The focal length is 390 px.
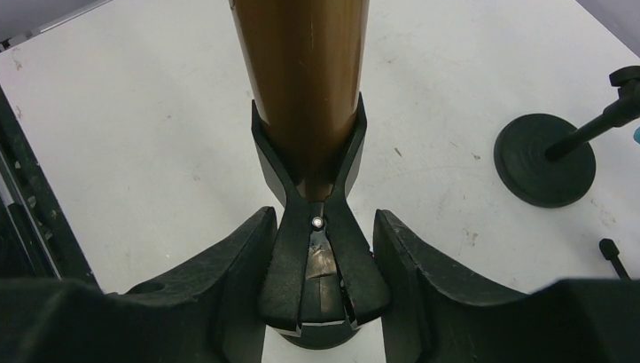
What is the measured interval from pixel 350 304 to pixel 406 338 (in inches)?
0.75

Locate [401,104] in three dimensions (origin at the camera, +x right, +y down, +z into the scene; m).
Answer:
(0.101, -0.095, 0.469)

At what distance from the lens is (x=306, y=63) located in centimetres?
9.5

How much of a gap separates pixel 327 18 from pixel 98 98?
18.72 inches

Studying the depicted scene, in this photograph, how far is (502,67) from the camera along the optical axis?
485mm

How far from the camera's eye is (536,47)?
49.5cm

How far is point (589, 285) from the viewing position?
3.3cm

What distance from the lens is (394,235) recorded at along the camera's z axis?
0.370 feet

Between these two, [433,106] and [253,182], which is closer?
[253,182]

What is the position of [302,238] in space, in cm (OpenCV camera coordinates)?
(-0.5, 1.7, 11.5)

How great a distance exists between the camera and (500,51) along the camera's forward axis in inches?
19.38

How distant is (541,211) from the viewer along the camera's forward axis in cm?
42.7

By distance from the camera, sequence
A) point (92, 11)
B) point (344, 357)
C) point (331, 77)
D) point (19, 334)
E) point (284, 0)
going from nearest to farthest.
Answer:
point (19, 334) < point (284, 0) < point (331, 77) < point (344, 357) < point (92, 11)

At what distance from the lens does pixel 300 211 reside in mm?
120

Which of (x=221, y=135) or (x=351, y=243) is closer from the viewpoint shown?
(x=351, y=243)

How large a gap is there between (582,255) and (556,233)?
35mm

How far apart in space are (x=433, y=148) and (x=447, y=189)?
0.169ft

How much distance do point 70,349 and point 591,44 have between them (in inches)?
24.98

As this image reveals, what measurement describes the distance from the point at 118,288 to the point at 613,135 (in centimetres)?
59.6

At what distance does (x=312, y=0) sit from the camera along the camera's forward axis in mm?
82

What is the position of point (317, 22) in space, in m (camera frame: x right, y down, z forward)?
(0.000, -0.036, 0.086)

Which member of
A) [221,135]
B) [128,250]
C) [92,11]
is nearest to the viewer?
[128,250]

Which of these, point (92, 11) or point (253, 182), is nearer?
point (253, 182)
